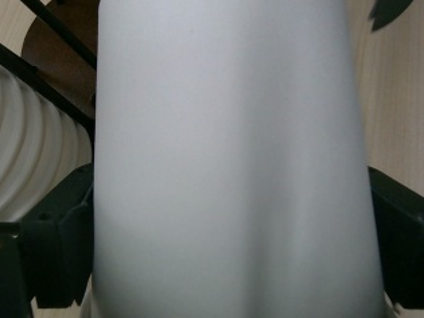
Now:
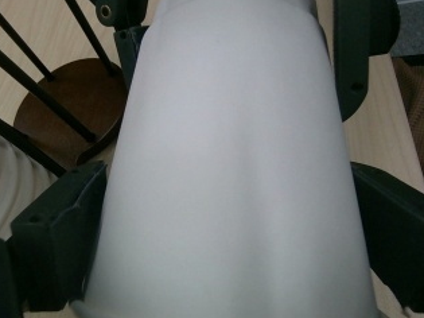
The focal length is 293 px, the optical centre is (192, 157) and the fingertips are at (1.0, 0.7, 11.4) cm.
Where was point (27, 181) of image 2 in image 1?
[35, 120]
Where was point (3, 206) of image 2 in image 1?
[10, 148]
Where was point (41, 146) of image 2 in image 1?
[51, 80]
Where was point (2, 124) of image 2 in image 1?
[5, 52]
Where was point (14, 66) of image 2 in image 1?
out of view
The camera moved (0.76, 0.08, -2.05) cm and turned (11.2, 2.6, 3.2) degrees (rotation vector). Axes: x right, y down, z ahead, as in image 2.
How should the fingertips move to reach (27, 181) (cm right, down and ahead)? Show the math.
Same point in image 1: (35, 120)
Lens distortion: small
Corrected for the turn = (35, 120) rotated by (-11.2, -2.6, -3.2) degrees = (18, 187)
Disparity in x = 18 - 27 = -9 px, too small to triangulate
Estimated depth ≈ 15.6 cm
Right of the camera = (x - centre x) × depth / focal length = (27 - 192) × 15.6 / 293 = -8.8 cm
Down from the camera = (y - centre y) × depth / focal length = (181 - 157) × 15.6 / 293 = 1.3 cm
Offset = (right, down, depth) - fingertips = (-8.8, 1.3, 15.6) - (1.0, 0.7, 11.4) = (-9.8, 0.6, 4.2) cm
Is that point where the fingertips would close? no
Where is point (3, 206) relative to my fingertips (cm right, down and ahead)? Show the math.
Same point in image 1: (10, 148)
Lens distortion: small
Corrected for the turn = (10, 148) rotated by (-11.2, -2.6, -3.2) degrees = (-11, 217)
Disparity in x = -11 - 3 = -14 px
Pixels from centre = -11 - 192 = -203 px
Depth = (focal length × move right - pixels from centre × move ahead) / disparity = (293 × 0.76 - (-203) × (-2.05)) / (-14) = (222.68 - 416.15) / (-14) = -193.47 / (-14) = 13.8 cm
Right of the camera = (x - centre x) × depth / focal length = (3 - 192) × 13.8 / 293 = -8.9 cm
Down from the camera = (y - centre y) × depth / focal length = (206 - 157) × 13.8 / 293 = 2.3 cm
Offset = (right, down, depth) - fingertips = (-8.9, 2.3, 13.8) - (1.0, 0.7, 11.4) = (-9.9, 1.6, 2.4) cm
Is that point where the fingertips would close? no
